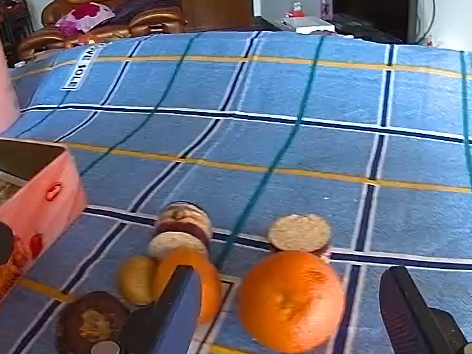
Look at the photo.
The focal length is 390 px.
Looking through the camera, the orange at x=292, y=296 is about 0.159 metres away.
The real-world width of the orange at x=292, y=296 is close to 0.046 metres.
